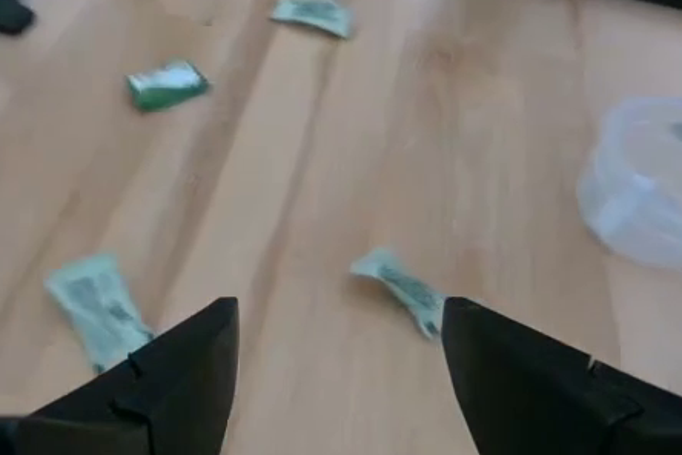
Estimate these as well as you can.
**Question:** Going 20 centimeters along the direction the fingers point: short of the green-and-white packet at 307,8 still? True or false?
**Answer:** true

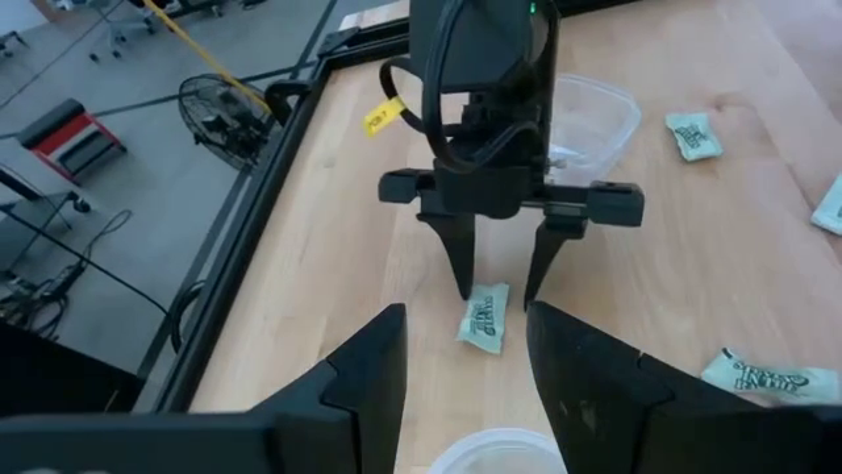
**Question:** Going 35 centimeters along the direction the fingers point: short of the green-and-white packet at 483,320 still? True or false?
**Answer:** false

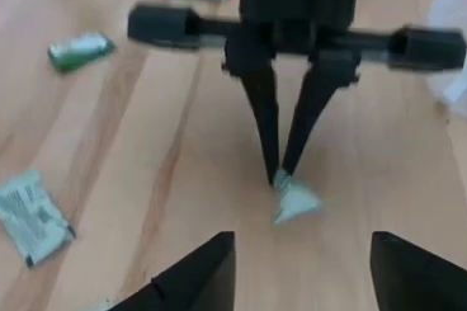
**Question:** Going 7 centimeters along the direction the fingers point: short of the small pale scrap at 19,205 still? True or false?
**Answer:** true

